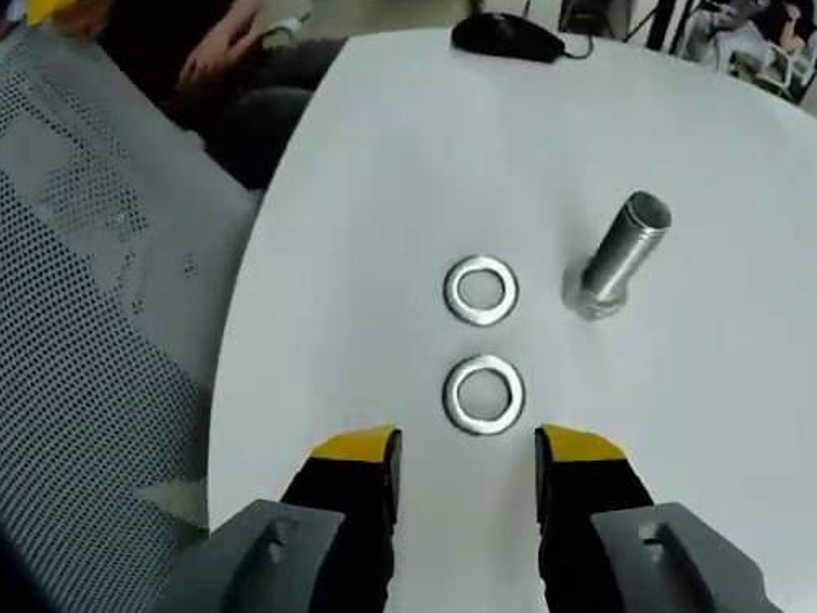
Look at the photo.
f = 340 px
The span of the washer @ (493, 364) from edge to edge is 35 millimeters.
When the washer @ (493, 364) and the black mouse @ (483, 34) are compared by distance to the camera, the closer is the washer.
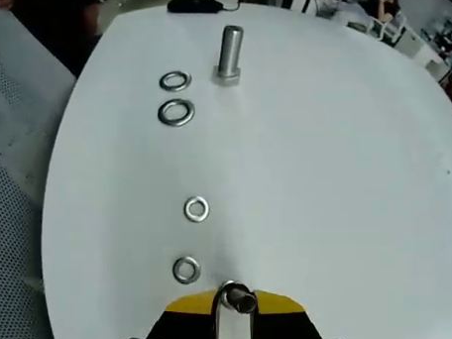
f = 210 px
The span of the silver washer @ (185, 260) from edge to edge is 19 millimeters.
